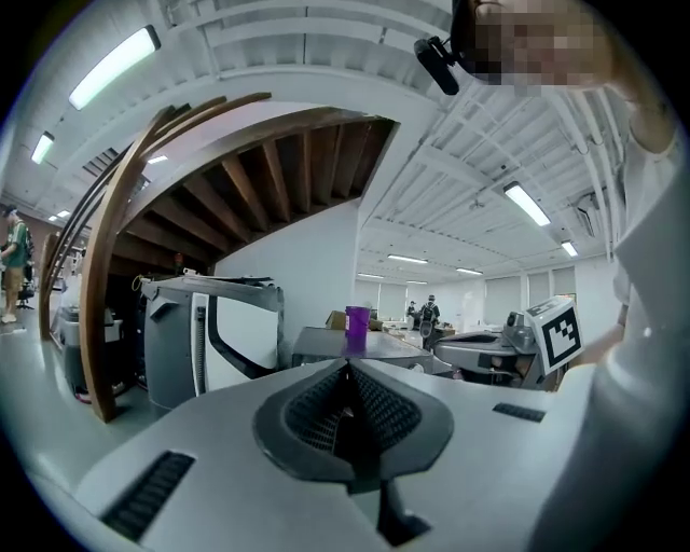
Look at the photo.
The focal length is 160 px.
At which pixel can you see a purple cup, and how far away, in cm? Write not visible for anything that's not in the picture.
(357, 327), 94.8 cm

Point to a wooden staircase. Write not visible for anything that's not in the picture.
(217, 163)

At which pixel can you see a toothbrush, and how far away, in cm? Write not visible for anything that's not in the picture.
not visible

